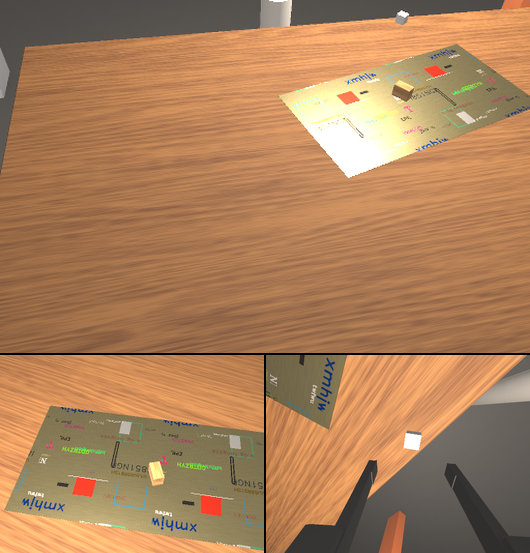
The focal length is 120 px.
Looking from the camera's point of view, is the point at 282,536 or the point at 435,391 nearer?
the point at 435,391

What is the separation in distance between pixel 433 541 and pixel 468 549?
46.1cm

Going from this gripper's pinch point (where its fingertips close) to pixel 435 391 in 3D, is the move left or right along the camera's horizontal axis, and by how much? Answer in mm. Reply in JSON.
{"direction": "right", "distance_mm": 45}

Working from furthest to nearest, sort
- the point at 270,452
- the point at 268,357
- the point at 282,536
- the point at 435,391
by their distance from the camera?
the point at 282,536 → the point at 270,452 → the point at 268,357 → the point at 435,391

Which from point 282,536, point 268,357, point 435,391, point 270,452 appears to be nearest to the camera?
point 435,391

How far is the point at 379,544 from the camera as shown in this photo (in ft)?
6.020

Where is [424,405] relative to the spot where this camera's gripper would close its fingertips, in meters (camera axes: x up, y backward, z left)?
(0.090, -0.074, -0.030)

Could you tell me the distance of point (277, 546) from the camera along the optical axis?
444mm

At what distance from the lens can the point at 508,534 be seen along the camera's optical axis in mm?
1350

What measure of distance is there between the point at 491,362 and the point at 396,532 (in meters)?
1.466

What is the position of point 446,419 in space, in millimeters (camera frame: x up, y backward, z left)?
(55, -185, -79)

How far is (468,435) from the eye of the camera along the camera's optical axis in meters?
1.041

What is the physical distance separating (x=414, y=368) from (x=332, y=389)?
0.141 m

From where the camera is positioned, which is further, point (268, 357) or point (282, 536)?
point (282, 536)

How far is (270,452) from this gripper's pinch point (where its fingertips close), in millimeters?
359

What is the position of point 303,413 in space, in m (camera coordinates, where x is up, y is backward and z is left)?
(0.079, -0.223, 0.182)

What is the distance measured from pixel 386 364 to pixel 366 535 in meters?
2.213

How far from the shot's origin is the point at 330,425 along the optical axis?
22.4cm

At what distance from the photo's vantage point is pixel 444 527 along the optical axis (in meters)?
1.484

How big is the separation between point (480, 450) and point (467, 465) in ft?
0.591

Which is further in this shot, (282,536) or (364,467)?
(282,536)

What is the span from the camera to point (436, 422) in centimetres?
19.0

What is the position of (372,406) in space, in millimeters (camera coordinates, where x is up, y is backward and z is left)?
(82, -197, 44)

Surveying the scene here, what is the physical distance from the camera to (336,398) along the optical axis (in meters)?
0.203

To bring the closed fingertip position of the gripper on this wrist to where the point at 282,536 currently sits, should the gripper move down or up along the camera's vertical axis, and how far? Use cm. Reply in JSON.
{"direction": "down", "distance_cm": 27.9}

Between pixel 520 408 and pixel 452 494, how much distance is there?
3.165 feet

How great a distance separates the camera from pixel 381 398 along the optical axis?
0.190 metres
